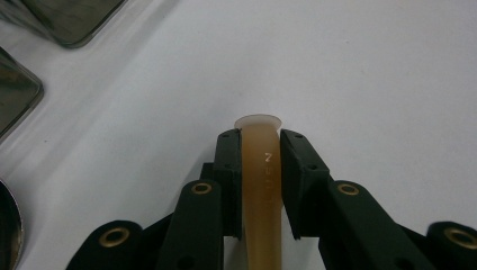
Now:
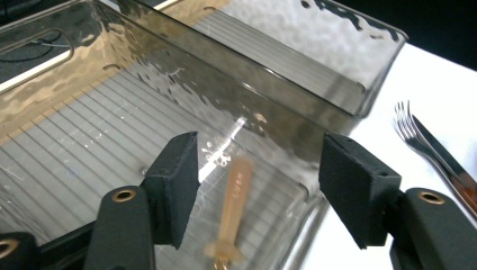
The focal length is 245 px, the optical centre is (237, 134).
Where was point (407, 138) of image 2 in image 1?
out of view
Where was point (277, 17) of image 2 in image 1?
out of view
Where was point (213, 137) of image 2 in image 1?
out of view
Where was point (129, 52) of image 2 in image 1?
out of view
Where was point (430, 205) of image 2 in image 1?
on the gripper
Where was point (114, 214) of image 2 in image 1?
on the gripper
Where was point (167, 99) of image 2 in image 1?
out of view
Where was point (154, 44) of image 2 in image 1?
out of view
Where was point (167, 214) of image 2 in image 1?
on the gripper
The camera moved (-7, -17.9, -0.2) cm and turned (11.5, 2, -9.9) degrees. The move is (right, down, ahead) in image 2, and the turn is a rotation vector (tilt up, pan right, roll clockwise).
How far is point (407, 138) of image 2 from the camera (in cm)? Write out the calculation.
In image 1: out of view, so can't triangulate
Depth by eye ≈ 26.4 cm
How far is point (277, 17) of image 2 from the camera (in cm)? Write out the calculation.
In image 1: out of view, so can't triangulate
Depth by eye ≈ 31.5 cm
